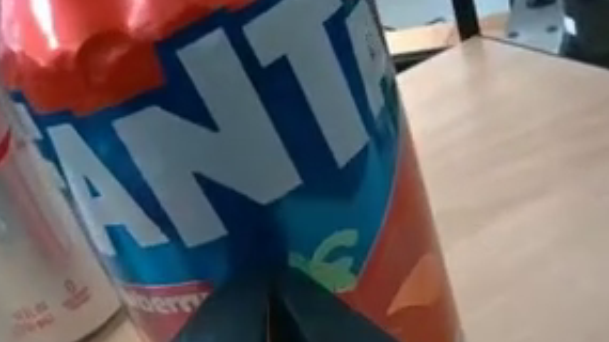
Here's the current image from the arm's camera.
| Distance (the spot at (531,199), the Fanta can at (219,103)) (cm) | 14.5 |
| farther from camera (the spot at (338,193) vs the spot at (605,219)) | spot at (605,219) |
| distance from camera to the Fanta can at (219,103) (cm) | 9.6 |
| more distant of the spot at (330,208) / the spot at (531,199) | spot at (531,199) |
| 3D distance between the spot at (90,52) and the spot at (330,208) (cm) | 4.3 |
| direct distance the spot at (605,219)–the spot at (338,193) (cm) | 11.8 |
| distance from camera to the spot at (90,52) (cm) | 9.3 |
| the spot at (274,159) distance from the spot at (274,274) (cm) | 1.7 |
